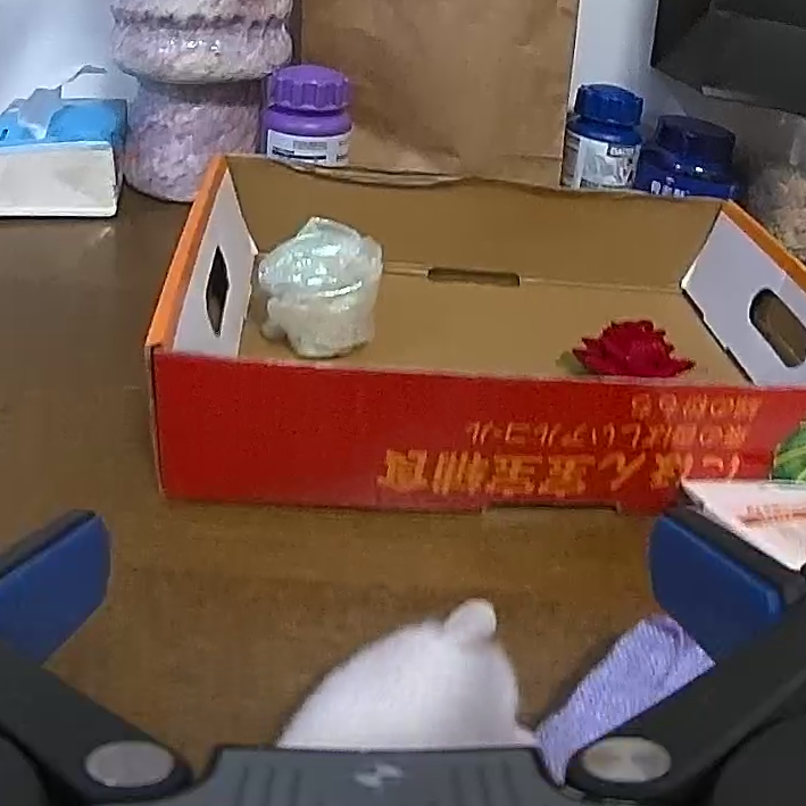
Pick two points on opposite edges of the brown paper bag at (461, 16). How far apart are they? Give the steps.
Actual size ≈ 20.2 cm
Endpoints: (301, 4), (575, 26)
Size in the image = sqrt((575 - 301)^2 + (26 - 4)^2) = 275 px
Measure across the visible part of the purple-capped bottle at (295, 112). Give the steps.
Actual size ≈ 5.8 cm
Endpoints: (265, 109), (350, 118)
Size in the image = sqrt((350 - 265)^2 + (118 - 109)^2) = 85 px
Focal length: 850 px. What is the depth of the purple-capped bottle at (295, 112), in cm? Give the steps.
Distance from the camera = focal length * actual size / size in the image = 850 * 5.8 / 85 = 58.0 cm
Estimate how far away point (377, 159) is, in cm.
62.2
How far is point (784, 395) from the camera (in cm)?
31.6
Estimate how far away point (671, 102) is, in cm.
67.1
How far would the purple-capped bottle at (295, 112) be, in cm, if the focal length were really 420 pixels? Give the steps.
Distance from the camera = focal length * actual size / size in the image = 420 * 5.8 / 85 = 28.7 cm
